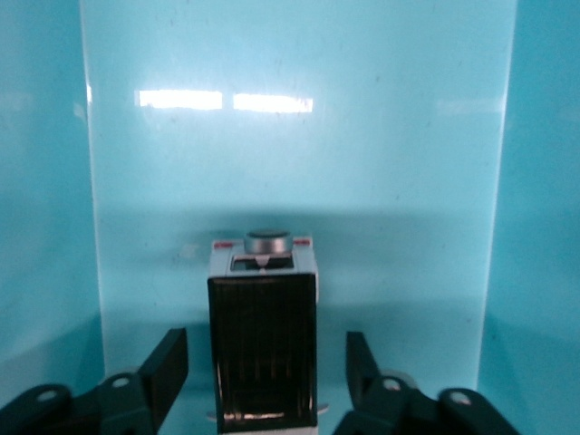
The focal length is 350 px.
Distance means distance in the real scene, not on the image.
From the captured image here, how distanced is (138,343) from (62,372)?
38 millimetres

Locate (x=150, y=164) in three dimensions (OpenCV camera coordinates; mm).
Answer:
(-72, -28, 177)

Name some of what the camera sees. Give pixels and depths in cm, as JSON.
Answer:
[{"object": "white jeep toy", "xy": [265, 349], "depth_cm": 14.3}, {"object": "blue bin", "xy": [290, 154], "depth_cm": 18.2}]

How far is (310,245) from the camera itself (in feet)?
0.593

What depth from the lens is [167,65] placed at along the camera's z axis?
171 millimetres

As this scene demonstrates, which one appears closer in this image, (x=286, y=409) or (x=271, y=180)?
(x=286, y=409)

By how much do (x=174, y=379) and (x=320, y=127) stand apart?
5.27 inches

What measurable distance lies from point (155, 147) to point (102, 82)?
0.039 meters

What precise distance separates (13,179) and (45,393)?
3.01 inches

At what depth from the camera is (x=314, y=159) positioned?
0.184m

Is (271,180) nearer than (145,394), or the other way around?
(145,394)

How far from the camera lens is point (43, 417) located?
0.313 ft

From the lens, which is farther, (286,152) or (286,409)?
(286,152)

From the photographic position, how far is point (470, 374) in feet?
0.693

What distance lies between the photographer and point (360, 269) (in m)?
0.195

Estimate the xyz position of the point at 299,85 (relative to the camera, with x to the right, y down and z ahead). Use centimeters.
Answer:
(0.4, -6.8, 17.8)

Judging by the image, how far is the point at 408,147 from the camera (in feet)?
0.615

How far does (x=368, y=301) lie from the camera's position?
0.651 feet
